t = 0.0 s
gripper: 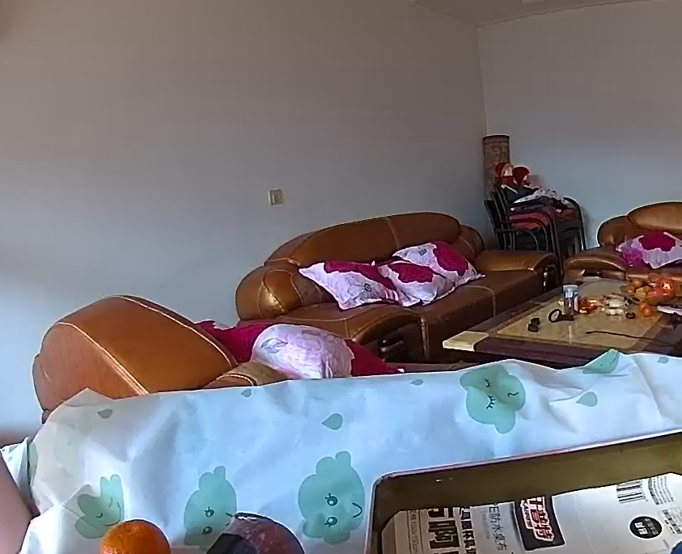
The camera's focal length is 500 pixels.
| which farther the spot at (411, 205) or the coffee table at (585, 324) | spot at (411, 205) |
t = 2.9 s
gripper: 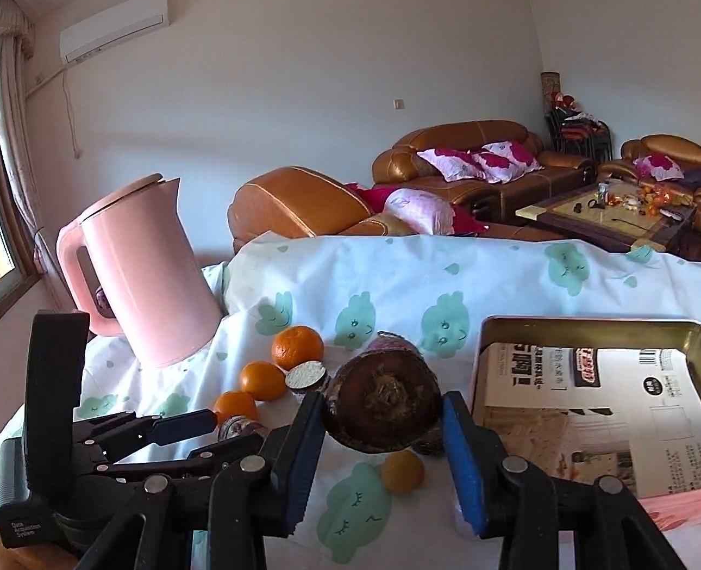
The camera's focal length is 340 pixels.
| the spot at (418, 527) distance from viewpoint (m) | 0.15 |
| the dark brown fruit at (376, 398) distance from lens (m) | 0.10 |
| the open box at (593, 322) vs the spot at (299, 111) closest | open box at (593, 322) |
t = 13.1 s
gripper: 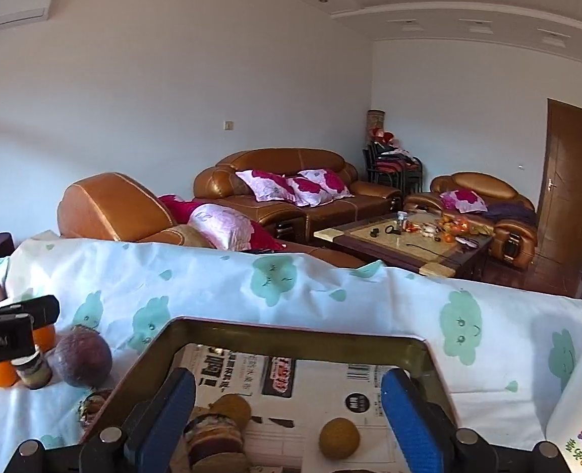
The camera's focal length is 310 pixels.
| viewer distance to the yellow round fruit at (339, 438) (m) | 0.15 |
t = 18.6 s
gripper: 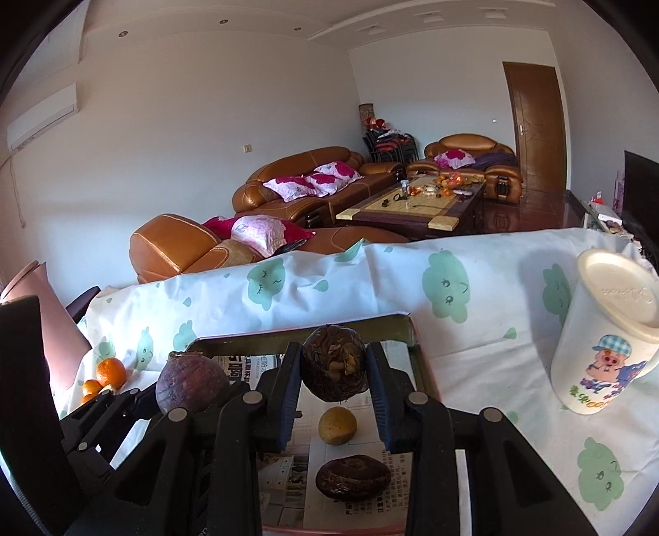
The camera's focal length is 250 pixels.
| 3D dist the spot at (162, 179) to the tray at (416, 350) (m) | 2.53 |
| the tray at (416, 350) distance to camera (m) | 0.20 |
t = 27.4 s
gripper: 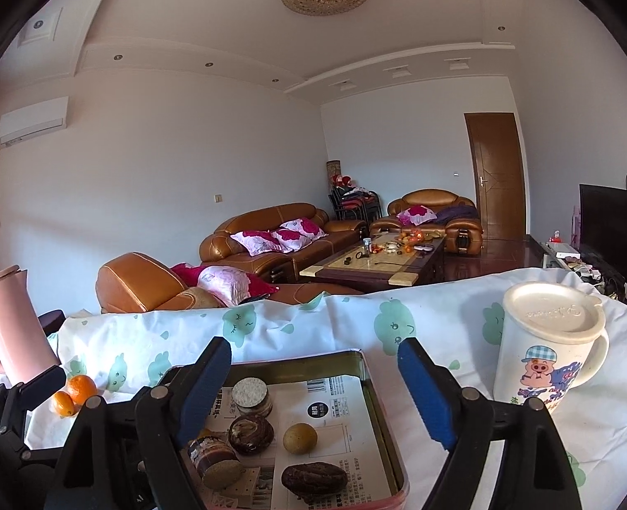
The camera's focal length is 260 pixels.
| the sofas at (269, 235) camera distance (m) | 2.63 |
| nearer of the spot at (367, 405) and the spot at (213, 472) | spot at (213, 472) |
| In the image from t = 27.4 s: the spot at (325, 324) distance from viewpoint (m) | 0.26 |
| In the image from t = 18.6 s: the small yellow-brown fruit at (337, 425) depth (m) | 0.14 |
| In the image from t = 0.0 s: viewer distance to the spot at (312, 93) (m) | 3.21 |
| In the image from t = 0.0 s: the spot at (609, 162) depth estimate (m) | 3.87 |
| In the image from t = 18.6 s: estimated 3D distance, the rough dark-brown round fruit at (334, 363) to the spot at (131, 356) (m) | 0.34 |
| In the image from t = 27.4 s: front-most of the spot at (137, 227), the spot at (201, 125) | spot at (137, 227) |
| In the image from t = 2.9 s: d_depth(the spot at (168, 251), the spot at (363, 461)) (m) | 0.15 |
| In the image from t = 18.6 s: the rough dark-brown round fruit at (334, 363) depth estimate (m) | 0.11 |
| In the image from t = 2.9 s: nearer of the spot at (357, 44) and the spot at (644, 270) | spot at (644, 270) |
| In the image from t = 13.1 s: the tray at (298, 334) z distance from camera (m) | 0.22 |
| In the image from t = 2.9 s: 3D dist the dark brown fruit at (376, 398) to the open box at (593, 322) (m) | 0.20 |
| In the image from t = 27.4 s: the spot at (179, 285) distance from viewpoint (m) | 1.13 |
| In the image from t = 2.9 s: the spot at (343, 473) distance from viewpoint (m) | 0.19 |
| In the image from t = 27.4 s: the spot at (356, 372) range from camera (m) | 0.23 |
